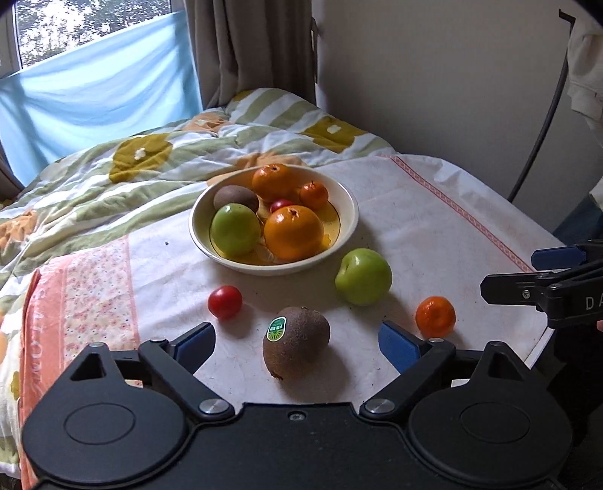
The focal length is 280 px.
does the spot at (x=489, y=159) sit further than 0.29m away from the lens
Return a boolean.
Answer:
True
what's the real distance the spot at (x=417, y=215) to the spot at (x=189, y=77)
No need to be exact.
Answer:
Approx. 1.41m.
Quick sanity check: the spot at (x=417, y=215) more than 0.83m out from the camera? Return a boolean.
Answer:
False
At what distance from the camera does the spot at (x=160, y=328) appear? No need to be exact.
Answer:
Approx. 0.26m.
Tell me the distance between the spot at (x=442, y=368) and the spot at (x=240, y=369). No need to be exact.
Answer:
Approx. 0.19m.
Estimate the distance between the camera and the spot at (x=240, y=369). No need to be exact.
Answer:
Approx. 0.23m.
